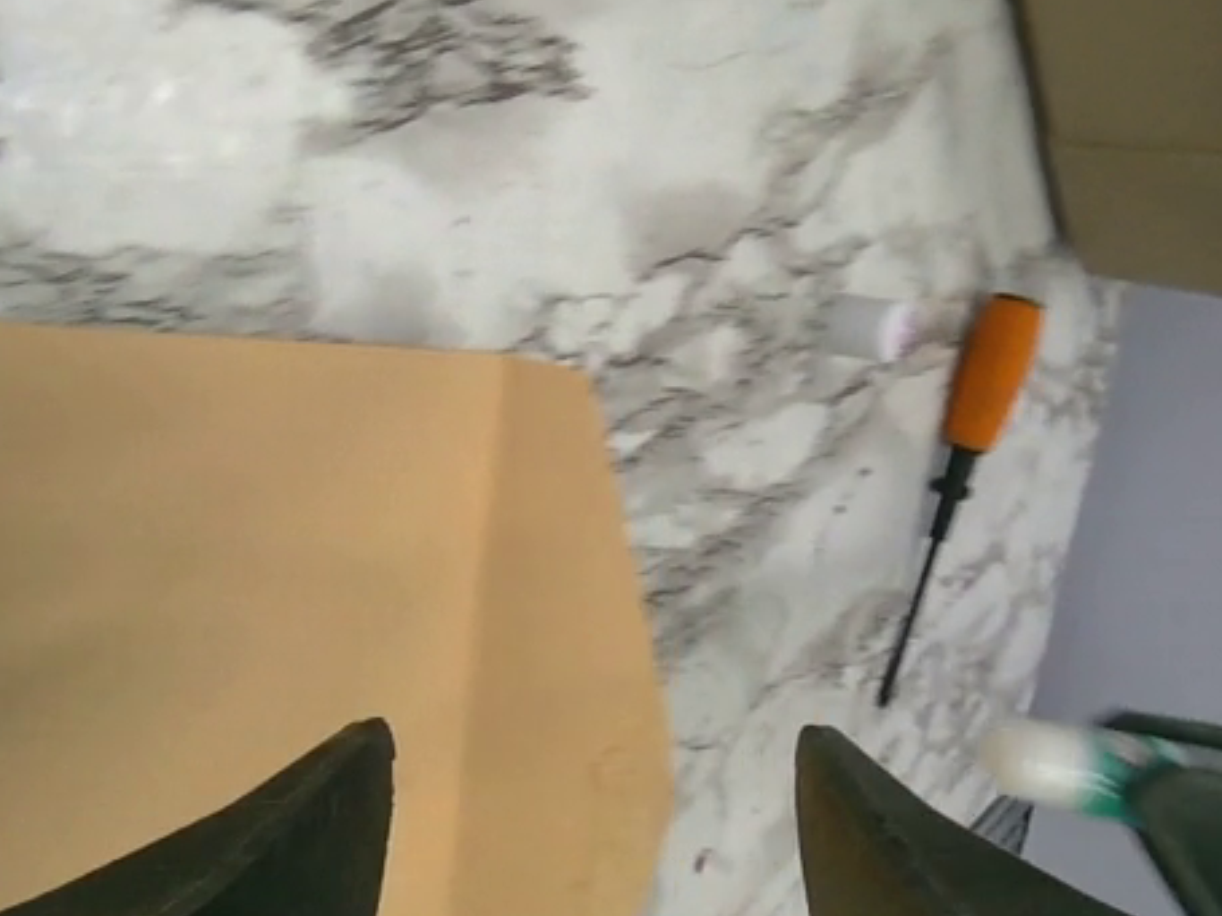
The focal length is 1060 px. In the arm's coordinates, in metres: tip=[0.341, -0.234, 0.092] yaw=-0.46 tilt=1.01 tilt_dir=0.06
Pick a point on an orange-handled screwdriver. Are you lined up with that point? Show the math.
Orange-handled screwdriver: at (997, 353)
Where the gripper would land if lowered vertically: (248, 609)
Offset right in the image ≈ 0.345 m
Offset up in the image ≈ -0.005 m (measured in the arm's xy plane; from this camera angle, the point appears above the landing spot)
Image right, in the arm's axes = (cos(yaw), sin(yaw)) = (cos(-0.46), sin(-0.46)) = (0.896, -0.444)
Image up, in the arm's axes = (-sin(yaw), cos(yaw)) = (0.444, 0.896)
Move = offset right * image right + offset up * image up = 0.345 * (0.896, -0.444) + (-0.005) * (0.444, 0.896) = (0.307, -0.158) m
Target = tip + move = (0.341, -0.234) + (0.307, -0.158) = (0.648, -0.392) m
Length of the move = sqrt(0.307^2 + (-0.158)^2) = 0.345 m
Lined up (within 0.02 m)? 0.345 >= 0.02, so no
